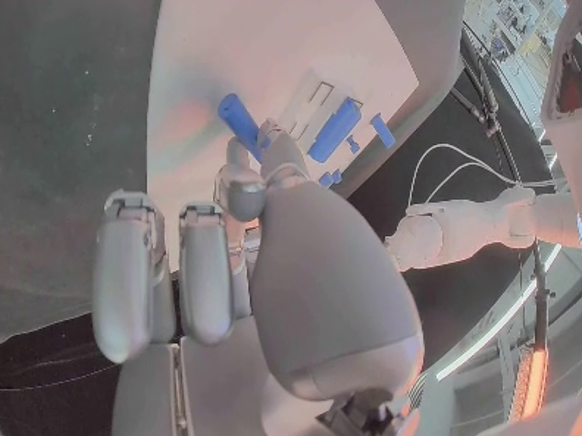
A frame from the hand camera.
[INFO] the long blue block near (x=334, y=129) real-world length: 64 mm.
